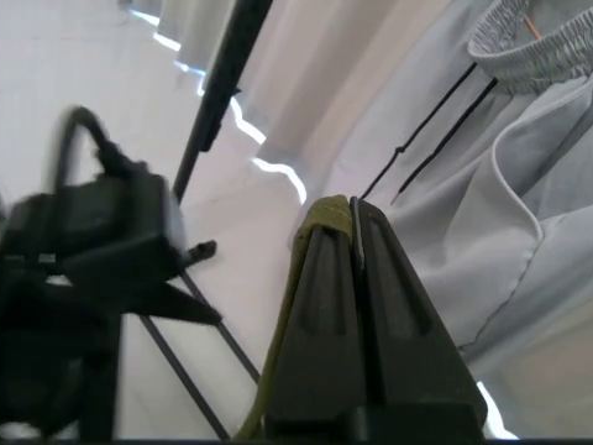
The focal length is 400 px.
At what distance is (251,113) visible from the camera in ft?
5.080

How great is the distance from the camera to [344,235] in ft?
0.391

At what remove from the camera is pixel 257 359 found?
1.016 metres

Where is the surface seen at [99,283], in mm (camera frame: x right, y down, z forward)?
(-86, 27, 179)

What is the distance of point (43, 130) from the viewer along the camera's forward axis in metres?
1.161

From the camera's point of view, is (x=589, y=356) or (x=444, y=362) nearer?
(x=444, y=362)

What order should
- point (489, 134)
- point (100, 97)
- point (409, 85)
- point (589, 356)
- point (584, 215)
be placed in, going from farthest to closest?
1. point (100, 97)
2. point (589, 356)
3. point (409, 85)
4. point (489, 134)
5. point (584, 215)

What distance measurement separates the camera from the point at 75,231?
172mm

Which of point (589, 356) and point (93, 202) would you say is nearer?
point (93, 202)

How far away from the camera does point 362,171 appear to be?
525mm

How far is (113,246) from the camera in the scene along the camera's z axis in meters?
0.171

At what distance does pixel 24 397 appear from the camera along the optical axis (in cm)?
19.5

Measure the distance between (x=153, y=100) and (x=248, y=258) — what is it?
0.685 metres

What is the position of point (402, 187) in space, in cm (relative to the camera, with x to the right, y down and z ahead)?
(11.8, -3.9, 44.6)

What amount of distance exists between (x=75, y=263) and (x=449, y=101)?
1.238ft

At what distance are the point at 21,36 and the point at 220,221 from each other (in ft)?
2.953

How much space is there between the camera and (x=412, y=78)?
0.482 metres

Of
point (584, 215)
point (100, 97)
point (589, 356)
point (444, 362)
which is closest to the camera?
point (444, 362)

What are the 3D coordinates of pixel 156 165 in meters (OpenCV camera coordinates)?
(-0.433, -0.178, 1.264)

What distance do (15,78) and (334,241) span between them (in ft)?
4.792

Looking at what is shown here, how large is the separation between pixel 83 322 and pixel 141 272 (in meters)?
0.055

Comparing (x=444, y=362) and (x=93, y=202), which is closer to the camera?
(x=444, y=362)

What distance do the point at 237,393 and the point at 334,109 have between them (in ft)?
2.843
